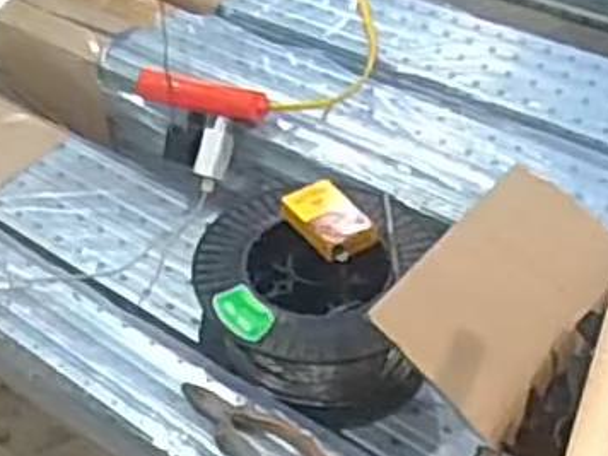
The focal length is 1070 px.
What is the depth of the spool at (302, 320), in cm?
107.3
